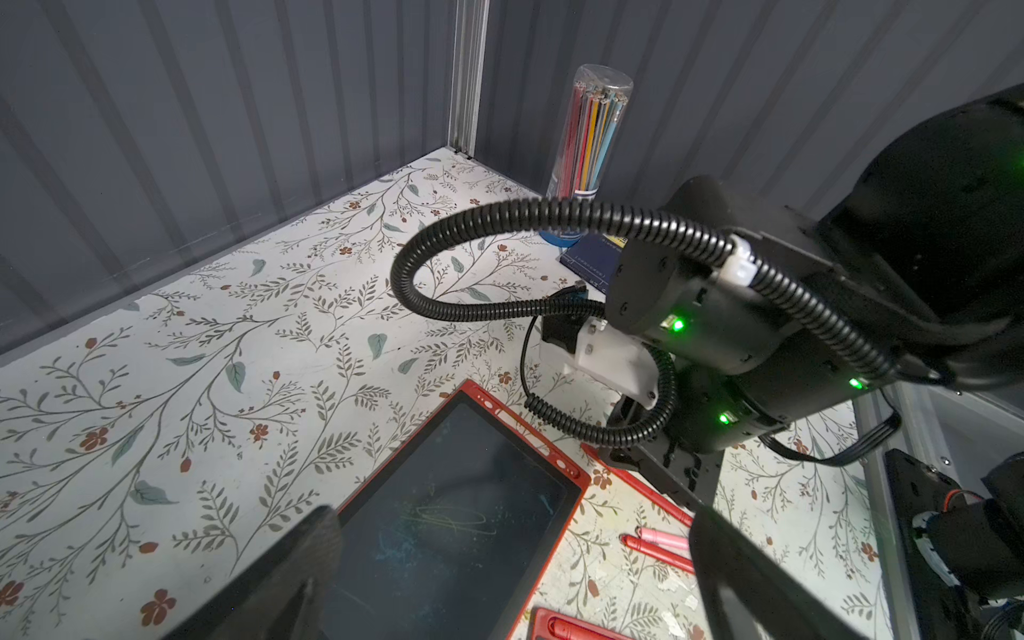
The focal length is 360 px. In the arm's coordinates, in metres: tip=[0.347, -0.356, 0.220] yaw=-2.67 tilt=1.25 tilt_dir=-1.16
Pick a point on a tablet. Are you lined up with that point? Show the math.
Tablet: at (456, 521)
Spot straight below the gripper: (463, 627)
Offset right in the picture ≈ -0.010 m
Offset up in the picture ≈ 0.059 m
Picture right, in the arm's axes = (cos(yaw), sin(yaw)) = (cos(-2.67), sin(-2.67)) = (-0.891, -0.454)
Picture up, in the arm's axes = (-sin(yaw), cos(yaw)) = (0.454, -0.891)
Move = offset right × picture right + offset up × picture up = -0.010 × (-0.891, -0.454) + 0.059 × (0.454, -0.891) = (0.036, -0.048) m
Goal = tip + move = (0.347, -0.356) + (0.036, -0.048) = (0.383, -0.404) m
Length of the move = √(0.036² + (-0.048)²) = 0.060 m
Lined up (within 0.02 m)? 0.060 ≥ 0.02, so no
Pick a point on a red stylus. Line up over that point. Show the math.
Red stylus: at (631, 541)
Spot straight below the gripper: (463, 627)
Offset right in the picture ≈ 0.130 m
Offset up in the picture ≈ 0.053 m
Picture right, in the arm's axes = (cos(yaw), sin(yaw)) = (cos(-2.67), sin(-2.67)) = (-0.891, -0.454)
Picture up, in the arm's axes = (-sin(yaw), cos(yaw)) = (0.454, -0.891)
Move = offset right × picture right + offset up × picture up = 0.130 × (-0.891, -0.454) + 0.053 × (0.454, -0.891) = (-0.092, -0.106) m
Goal = tip + move = (0.347, -0.356) + (-0.092, -0.106) = (0.255, -0.462) m
Length of the move = √((-0.092)² + (-0.106)²) = 0.140 m
Lined up before moving (within 0.02 m)? 0.140 ≥ 0.02, so no
